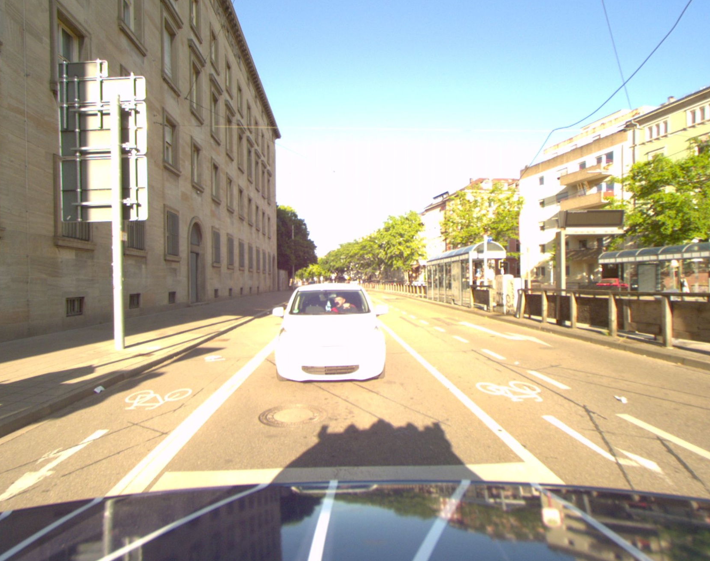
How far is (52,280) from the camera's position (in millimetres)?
9861

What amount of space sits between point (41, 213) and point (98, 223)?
264cm

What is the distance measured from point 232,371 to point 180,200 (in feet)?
44.9

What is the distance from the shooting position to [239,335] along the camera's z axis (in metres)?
12.0

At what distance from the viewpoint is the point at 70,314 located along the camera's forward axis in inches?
418

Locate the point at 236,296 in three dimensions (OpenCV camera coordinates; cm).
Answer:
(-887, 115, 2842)

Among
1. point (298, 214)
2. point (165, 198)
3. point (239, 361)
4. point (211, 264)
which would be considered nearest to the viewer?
point (239, 361)

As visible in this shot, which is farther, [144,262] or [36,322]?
[144,262]

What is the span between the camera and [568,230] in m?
11.2

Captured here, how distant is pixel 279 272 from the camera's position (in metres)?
56.4

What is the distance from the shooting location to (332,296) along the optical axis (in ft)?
23.1

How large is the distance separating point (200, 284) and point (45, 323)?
40.1 ft

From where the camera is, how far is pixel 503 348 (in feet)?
29.3

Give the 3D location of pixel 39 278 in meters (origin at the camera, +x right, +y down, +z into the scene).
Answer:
(-7.96, -0.05, 9.39)

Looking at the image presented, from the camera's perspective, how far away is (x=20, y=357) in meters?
7.48

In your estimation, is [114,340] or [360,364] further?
[114,340]

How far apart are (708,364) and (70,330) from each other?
14.2 meters

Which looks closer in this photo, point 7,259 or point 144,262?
point 7,259

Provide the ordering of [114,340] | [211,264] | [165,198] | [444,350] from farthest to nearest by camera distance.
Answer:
1. [211,264]
2. [165,198]
3. [114,340]
4. [444,350]

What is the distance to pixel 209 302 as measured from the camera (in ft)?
72.9

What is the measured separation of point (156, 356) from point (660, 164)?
34508 mm

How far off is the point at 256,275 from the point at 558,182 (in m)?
36.1

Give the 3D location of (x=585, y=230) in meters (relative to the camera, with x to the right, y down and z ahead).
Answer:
(6.34, -1.38, 11.22)
